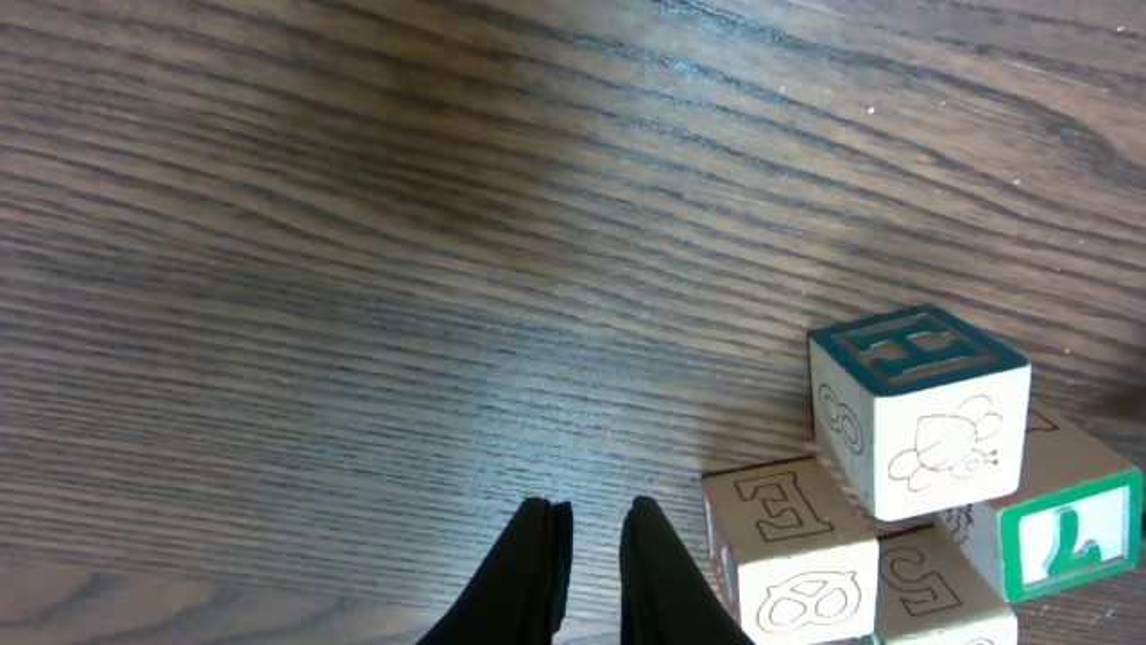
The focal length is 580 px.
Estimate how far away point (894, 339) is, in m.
0.123
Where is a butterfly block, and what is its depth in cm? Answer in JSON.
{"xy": [921, 384], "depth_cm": 10.7}
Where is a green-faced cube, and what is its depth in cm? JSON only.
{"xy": [1048, 538], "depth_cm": 12.2}
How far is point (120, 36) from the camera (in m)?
0.102
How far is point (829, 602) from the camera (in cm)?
12.6
